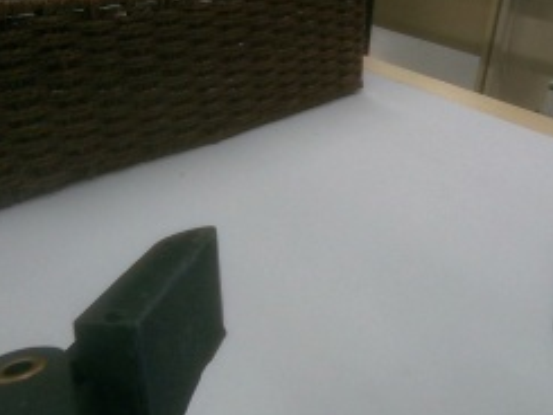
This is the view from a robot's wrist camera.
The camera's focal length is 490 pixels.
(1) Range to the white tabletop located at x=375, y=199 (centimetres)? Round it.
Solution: That's 34 centimetres.
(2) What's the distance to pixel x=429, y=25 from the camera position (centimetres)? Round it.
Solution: The camera is 183 centimetres from pixel x=429, y=25.
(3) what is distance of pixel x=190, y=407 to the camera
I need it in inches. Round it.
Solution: Roughly 8 inches.
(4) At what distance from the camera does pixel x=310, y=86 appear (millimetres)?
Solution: It's about 469 millimetres away.
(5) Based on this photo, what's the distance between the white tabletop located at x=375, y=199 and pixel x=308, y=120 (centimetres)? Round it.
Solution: 14 centimetres or so.
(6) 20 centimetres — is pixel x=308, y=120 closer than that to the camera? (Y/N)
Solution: N.
